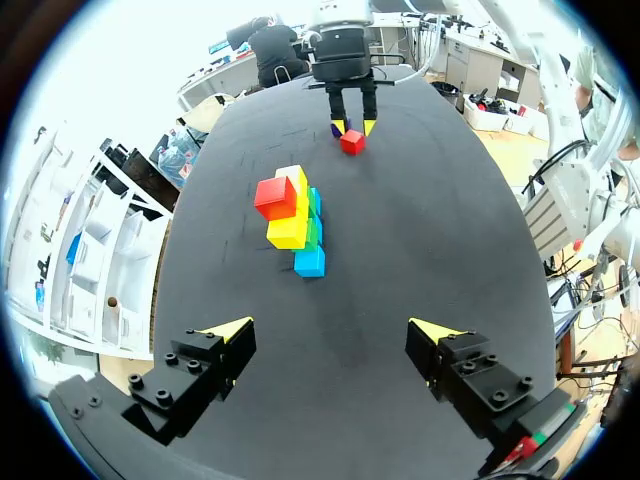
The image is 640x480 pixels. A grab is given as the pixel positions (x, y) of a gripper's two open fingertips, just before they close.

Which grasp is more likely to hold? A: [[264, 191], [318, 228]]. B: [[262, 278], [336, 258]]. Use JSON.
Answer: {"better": "A", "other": "misses"}

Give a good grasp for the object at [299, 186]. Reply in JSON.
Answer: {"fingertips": [[249, 220], [322, 203]]}

